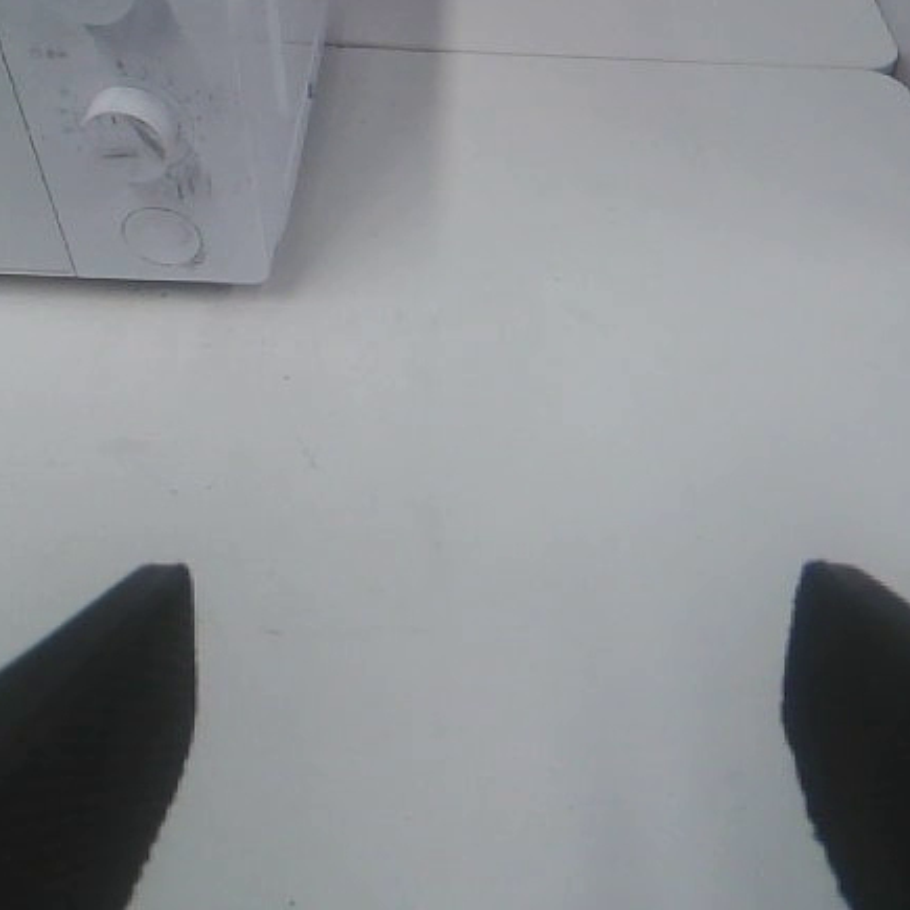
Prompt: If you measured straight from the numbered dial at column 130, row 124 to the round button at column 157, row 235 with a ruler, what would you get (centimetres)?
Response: 7.6 centimeters.

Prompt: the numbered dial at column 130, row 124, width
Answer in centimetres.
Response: 3.6 centimeters.

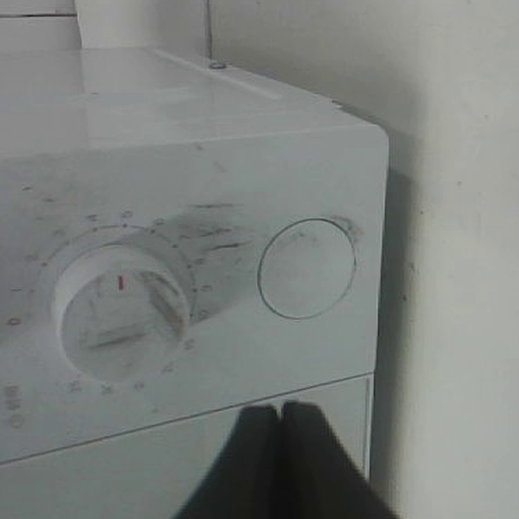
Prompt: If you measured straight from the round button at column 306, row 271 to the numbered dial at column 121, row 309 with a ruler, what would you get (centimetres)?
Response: 6.7 centimeters.

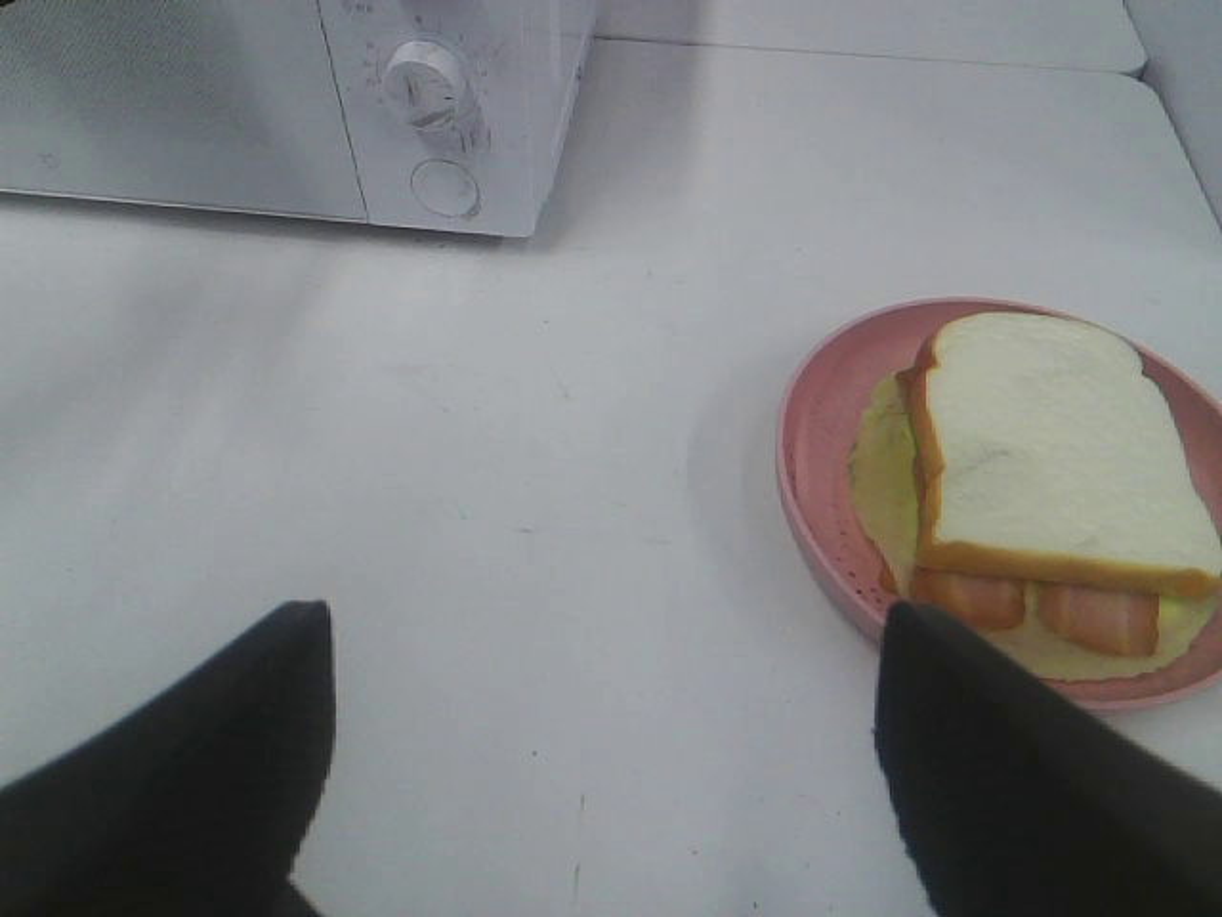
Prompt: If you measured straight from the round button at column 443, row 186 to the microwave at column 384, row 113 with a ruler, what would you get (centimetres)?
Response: 4.7 centimeters.

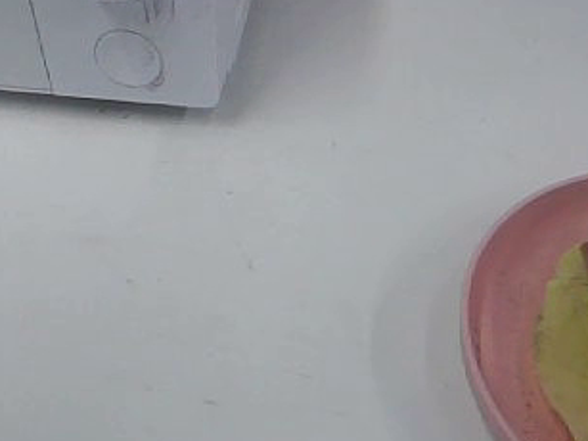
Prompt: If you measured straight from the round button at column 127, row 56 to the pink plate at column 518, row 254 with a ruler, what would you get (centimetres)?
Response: 22.5 centimeters.

